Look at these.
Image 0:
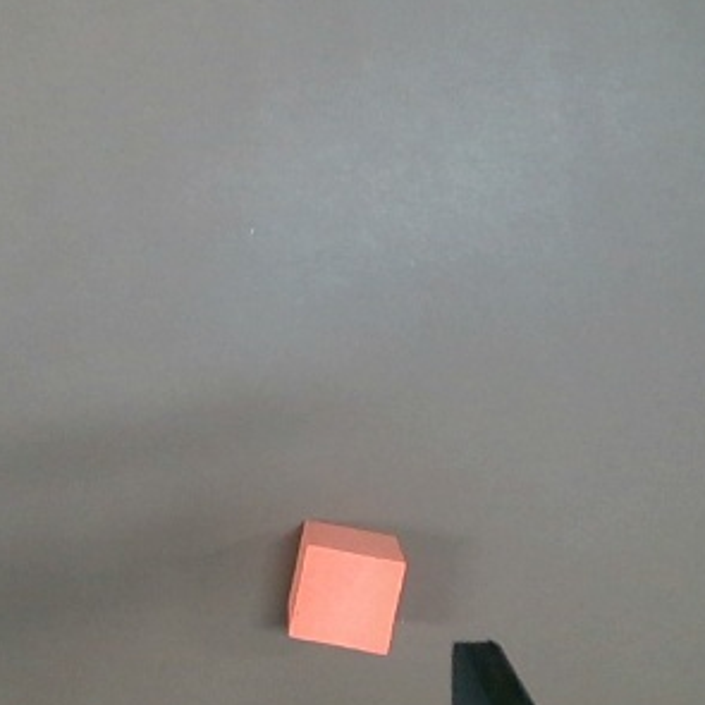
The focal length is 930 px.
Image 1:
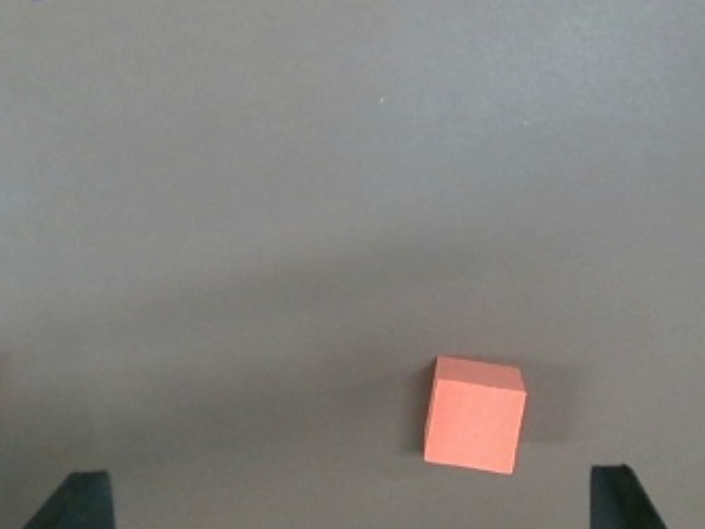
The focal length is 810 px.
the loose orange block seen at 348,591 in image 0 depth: 56.3 cm
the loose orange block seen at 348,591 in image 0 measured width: 6.5 cm
